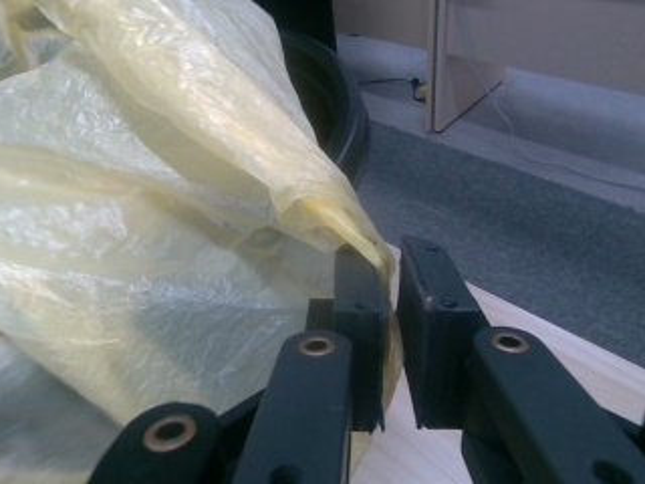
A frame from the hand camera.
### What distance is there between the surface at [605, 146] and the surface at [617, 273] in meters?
0.7

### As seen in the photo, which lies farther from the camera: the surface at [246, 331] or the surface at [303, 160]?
surface at [246, 331]

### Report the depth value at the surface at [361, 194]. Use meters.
1.6

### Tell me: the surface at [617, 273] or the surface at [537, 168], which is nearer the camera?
surface at [617, 273]

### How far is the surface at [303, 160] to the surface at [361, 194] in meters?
1.5

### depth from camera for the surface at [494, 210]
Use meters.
1.4

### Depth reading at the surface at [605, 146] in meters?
1.6

